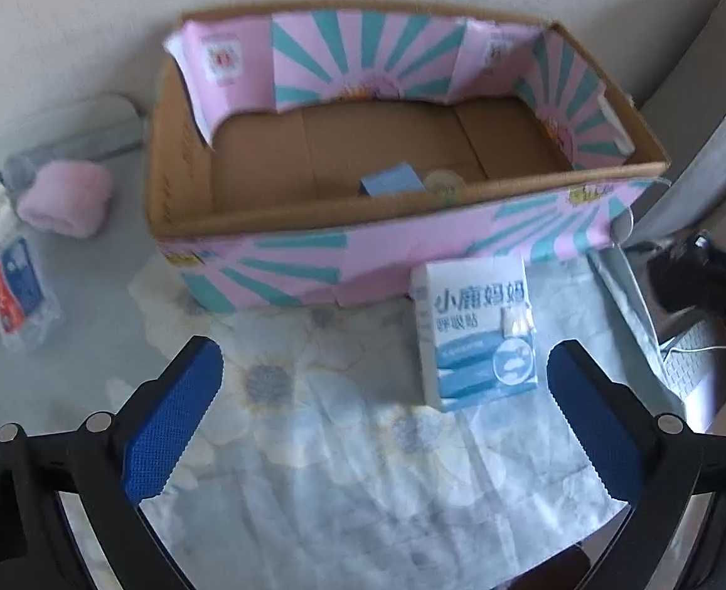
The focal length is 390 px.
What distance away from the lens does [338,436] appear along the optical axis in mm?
225

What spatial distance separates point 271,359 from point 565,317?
0.23m

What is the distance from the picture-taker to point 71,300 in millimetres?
220

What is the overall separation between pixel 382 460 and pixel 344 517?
44mm

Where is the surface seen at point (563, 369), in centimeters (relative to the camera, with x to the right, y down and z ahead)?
(5.4, 2.1, 9.3)

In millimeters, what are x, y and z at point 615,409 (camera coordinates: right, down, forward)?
(55, 26, 69)

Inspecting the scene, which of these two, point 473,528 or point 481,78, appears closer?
point 473,528

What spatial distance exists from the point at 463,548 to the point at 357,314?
0.575 feet

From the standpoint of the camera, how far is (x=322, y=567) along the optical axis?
190mm

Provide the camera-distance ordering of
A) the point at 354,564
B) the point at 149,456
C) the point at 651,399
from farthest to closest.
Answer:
the point at 651,399, the point at 354,564, the point at 149,456

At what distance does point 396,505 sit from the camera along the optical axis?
213mm

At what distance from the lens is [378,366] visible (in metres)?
0.25

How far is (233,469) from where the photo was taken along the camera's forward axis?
0.21 m

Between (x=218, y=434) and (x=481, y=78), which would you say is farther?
(x=481, y=78)

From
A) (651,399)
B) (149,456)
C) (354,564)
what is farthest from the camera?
(651,399)

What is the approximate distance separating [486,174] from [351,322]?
17.6 centimetres

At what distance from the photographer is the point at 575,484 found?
232 millimetres

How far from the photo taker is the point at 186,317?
23.5cm

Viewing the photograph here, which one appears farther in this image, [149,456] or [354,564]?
[354,564]

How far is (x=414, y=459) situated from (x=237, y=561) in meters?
0.13

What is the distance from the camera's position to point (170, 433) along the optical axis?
0.247 feet

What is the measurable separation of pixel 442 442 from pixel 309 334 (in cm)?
11.0

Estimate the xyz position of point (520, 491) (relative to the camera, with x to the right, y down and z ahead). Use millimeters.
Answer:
(106, 138, 226)
